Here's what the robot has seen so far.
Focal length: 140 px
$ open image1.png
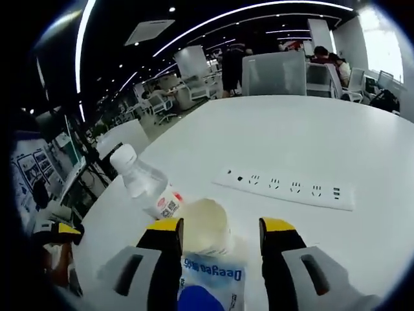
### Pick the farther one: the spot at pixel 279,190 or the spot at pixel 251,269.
The spot at pixel 279,190

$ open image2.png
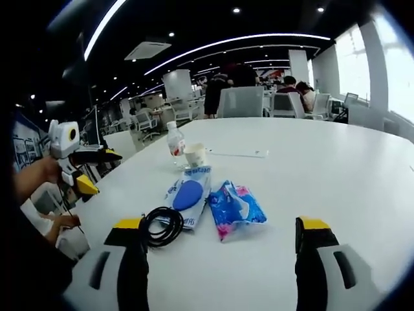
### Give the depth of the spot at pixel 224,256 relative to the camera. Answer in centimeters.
20.6 cm

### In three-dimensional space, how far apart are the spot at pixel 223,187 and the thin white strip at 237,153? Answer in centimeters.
23.7 cm

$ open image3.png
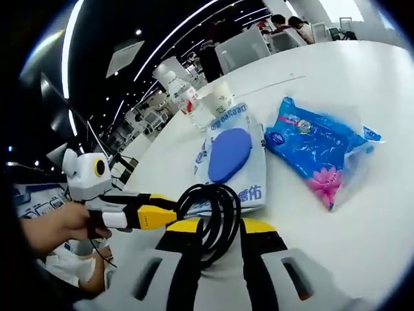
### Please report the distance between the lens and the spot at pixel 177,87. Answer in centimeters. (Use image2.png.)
511.1 cm

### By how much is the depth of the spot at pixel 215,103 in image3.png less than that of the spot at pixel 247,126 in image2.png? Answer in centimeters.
55.2 cm

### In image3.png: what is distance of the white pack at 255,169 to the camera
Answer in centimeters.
16.6 cm

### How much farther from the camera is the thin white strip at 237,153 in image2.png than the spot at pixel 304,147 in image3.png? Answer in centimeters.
40.6 cm

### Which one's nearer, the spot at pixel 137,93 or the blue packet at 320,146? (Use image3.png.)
The blue packet at 320,146

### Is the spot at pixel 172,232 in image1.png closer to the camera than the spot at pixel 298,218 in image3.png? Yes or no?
Yes

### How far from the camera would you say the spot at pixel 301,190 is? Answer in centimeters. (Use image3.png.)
12.2 cm

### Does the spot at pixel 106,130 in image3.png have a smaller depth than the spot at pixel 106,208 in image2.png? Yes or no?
No

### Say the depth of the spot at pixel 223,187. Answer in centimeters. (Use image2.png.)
33.1 cm

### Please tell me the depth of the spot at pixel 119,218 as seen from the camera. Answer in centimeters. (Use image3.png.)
12.0 cm

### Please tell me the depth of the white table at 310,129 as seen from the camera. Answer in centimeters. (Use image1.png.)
34.2 cm

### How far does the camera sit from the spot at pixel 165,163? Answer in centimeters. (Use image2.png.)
57.5 cm

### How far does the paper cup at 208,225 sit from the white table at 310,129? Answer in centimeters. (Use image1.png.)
39.0 cm

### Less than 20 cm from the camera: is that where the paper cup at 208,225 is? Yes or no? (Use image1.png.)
Yes

